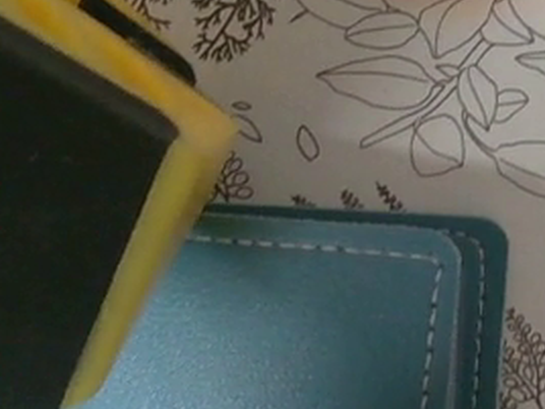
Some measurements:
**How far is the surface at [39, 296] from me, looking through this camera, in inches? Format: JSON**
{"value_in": 2.9}

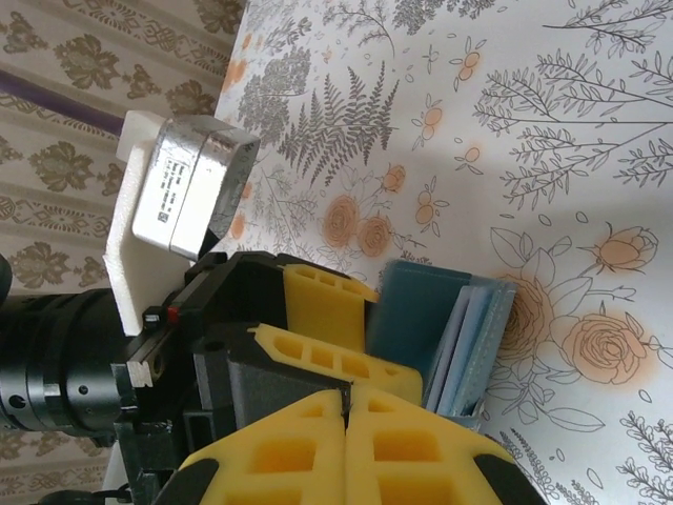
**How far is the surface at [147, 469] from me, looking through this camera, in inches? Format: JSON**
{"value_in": 5.1}

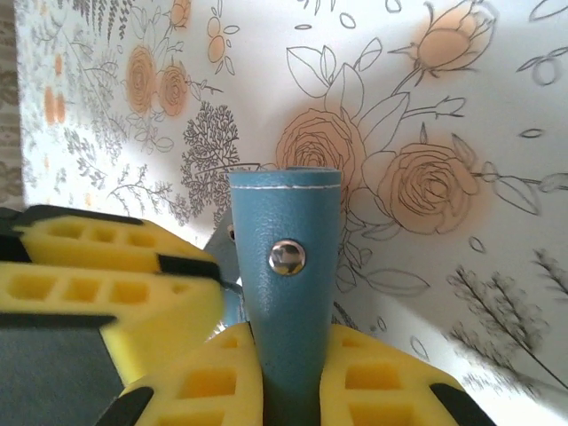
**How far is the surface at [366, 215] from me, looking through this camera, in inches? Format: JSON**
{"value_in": 4.5}

